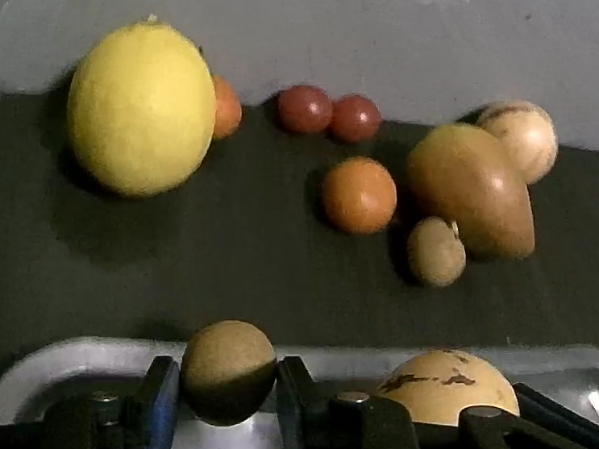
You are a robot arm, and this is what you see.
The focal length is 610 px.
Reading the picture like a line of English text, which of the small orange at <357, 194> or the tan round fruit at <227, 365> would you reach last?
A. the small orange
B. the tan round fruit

A

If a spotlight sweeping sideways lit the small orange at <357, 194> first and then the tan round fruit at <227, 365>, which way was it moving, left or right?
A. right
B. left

B

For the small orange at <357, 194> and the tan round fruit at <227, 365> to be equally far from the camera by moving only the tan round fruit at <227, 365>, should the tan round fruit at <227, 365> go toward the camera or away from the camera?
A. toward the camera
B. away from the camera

B

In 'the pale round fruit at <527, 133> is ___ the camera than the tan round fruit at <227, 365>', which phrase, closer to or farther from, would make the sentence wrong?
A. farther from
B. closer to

B

